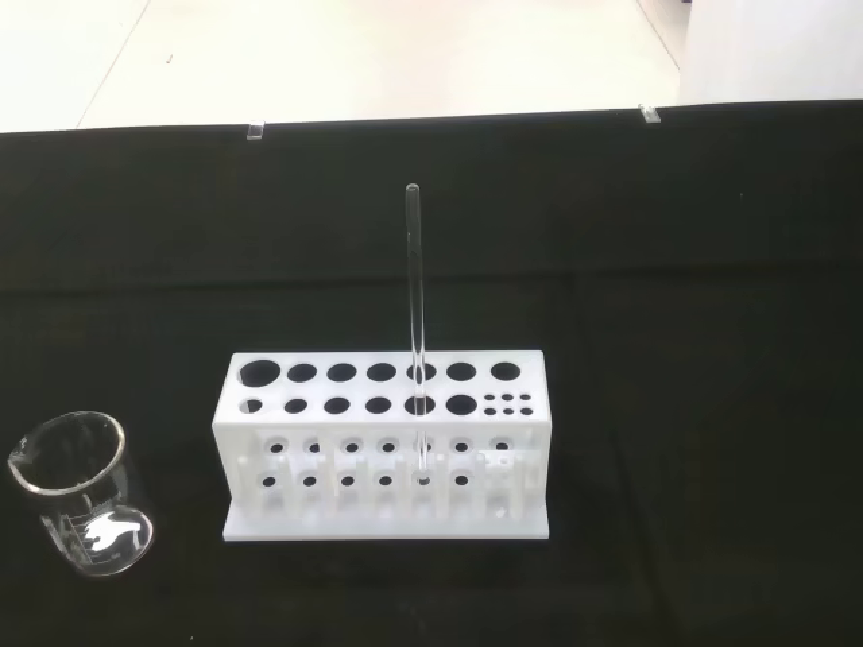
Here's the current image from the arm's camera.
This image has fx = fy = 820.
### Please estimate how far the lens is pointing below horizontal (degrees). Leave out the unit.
41

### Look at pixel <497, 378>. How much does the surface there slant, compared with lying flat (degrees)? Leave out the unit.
1

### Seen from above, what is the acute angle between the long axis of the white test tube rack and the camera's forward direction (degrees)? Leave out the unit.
88

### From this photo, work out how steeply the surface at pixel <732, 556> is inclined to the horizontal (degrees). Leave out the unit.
0

